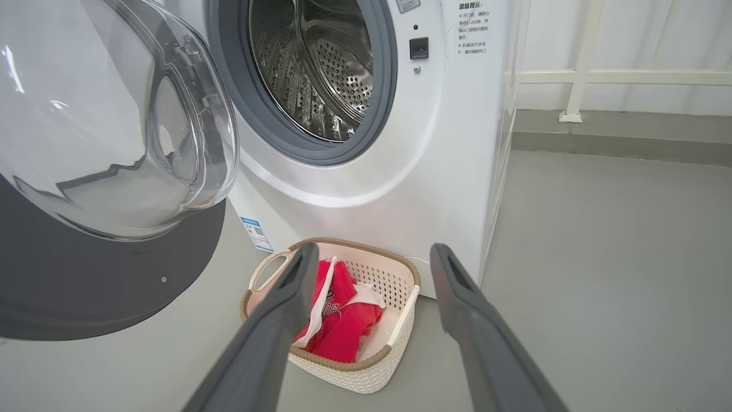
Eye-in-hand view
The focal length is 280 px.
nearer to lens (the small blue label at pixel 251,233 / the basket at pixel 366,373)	basket
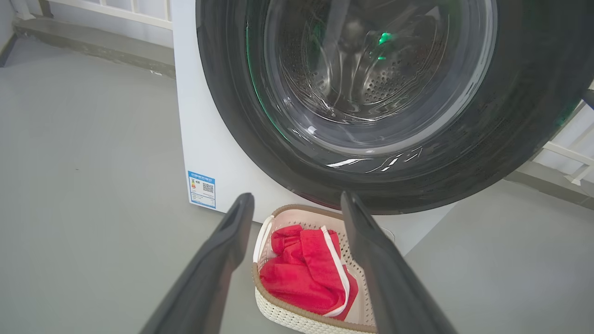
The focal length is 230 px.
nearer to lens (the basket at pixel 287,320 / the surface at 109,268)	basket at pixel 287,320
